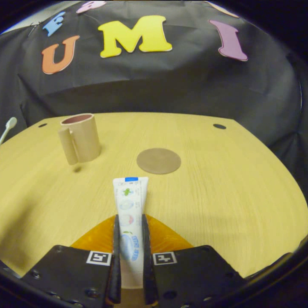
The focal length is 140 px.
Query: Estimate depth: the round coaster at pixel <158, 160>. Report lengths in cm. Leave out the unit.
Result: 28.7
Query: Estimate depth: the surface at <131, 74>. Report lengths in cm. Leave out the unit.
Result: 52.8
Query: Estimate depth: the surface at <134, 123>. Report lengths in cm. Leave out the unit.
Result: 49.1
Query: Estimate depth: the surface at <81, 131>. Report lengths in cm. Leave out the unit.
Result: 23.0
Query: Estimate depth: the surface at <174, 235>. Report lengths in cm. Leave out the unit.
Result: 9.5
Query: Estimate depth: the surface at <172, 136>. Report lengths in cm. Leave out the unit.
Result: 39.3
